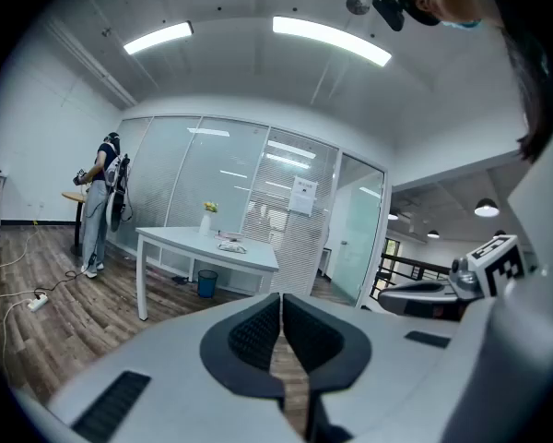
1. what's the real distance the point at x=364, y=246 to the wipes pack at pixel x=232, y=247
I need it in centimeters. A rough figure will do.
220 centimeters
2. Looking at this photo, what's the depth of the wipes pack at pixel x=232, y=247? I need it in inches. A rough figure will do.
36 inches
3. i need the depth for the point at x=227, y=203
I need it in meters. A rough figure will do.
1.81 meters
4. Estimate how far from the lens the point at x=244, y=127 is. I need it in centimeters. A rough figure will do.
187 centimeters
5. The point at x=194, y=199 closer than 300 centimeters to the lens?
yep
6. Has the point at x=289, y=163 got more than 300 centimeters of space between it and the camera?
nope
